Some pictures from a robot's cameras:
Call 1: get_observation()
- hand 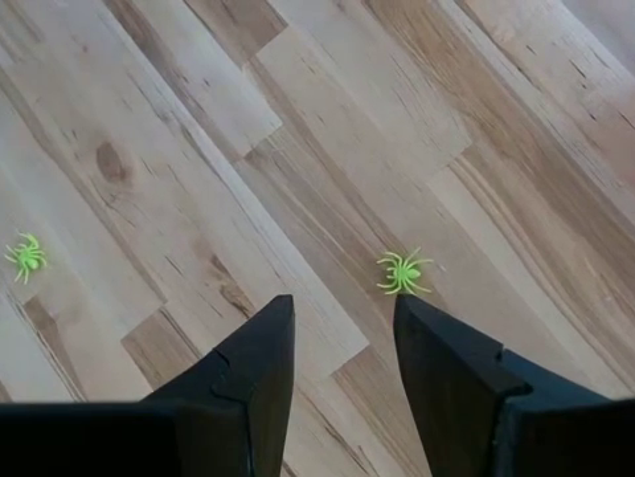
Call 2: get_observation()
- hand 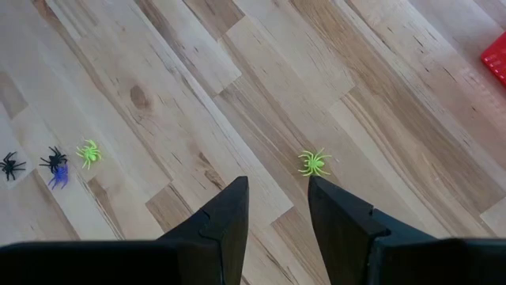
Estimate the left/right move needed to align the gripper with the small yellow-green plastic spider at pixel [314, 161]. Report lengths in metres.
Right 0.048m.
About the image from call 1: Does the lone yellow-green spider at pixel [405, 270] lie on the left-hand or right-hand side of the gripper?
Right.
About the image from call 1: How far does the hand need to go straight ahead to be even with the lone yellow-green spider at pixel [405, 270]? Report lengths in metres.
0.146m.
